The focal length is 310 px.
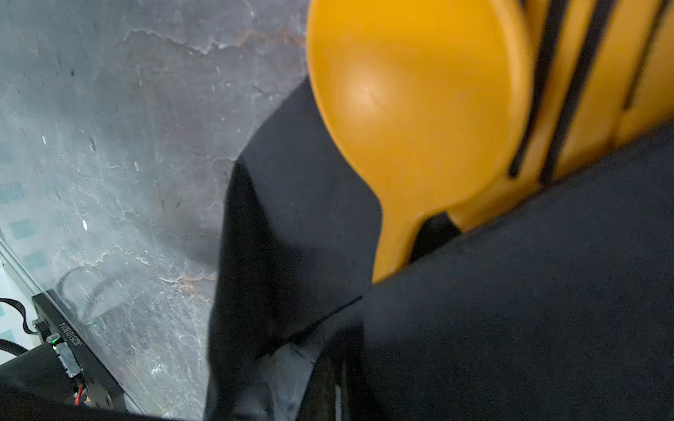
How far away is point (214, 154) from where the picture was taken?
0.349ft

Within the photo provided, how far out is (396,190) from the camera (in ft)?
0.202

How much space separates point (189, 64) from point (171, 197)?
5.5 centimetres

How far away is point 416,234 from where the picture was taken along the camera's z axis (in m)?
0.063

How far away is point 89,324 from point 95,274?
9.4 centimetres

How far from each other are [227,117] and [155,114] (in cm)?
4.4

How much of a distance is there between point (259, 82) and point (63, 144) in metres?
0.180

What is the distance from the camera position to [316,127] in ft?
0.253

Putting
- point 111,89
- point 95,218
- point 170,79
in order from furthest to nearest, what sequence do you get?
point 95,218 → point 111,89 → point 170,79

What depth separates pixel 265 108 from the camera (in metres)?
0.087

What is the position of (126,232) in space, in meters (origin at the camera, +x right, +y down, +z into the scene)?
(-0.117, 0.011, 0.171)

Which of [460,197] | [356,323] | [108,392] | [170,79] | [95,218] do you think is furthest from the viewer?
[108,392]

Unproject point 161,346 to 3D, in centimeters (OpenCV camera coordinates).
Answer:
(-10.8, 7.8, 19.1)

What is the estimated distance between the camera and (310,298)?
0.095 metres

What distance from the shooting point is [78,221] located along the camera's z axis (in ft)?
0.702

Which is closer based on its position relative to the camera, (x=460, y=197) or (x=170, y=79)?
(x=460, y=197)

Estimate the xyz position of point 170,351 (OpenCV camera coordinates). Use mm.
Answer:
(-99, 78, 184)

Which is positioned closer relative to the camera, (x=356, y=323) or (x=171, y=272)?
(x=356, y=323)

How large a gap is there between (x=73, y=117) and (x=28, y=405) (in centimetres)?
15.5

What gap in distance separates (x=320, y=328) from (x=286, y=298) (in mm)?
15

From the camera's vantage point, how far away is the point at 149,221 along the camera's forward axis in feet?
0.492

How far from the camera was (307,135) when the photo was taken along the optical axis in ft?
0.260

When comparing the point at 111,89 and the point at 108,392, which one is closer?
the point at 111,89
